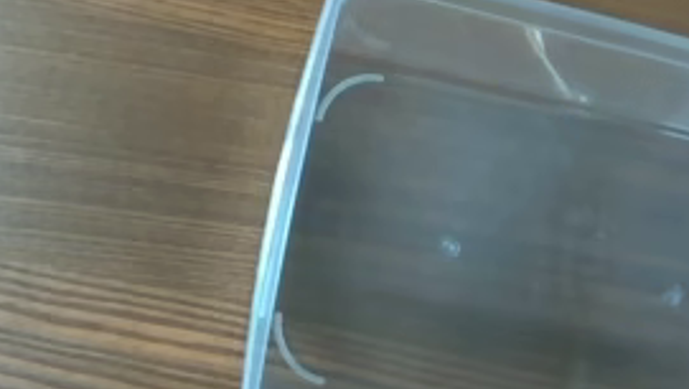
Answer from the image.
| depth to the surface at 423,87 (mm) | 396 |
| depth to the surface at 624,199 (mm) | 416 |
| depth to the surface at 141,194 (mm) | 366 |
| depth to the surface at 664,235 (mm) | 420 |
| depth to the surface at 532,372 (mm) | 403 |
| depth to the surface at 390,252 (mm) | 390 |
